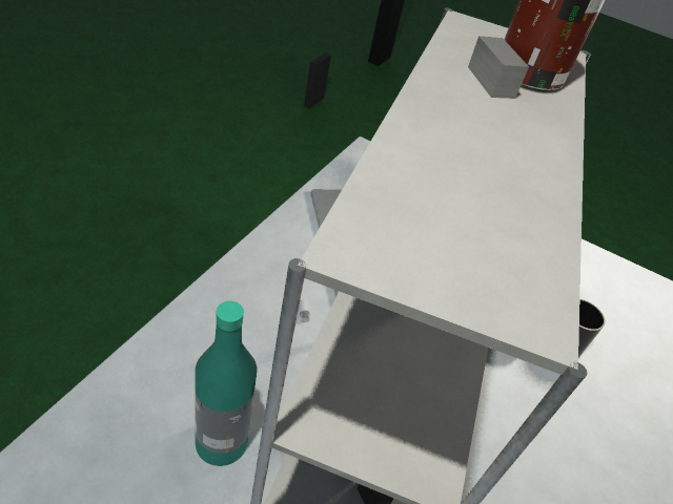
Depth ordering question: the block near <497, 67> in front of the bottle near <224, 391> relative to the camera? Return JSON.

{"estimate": true}

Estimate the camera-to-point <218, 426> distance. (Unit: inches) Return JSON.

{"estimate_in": 29.1}

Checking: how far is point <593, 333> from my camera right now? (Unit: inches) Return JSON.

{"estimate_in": 39.8}

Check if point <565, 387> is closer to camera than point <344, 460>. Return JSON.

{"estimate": true}

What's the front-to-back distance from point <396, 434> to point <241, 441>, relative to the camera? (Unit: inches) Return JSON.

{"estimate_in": 13.2}

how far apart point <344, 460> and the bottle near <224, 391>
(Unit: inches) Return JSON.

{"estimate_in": 11.4}

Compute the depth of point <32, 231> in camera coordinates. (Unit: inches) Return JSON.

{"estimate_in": 74.1}

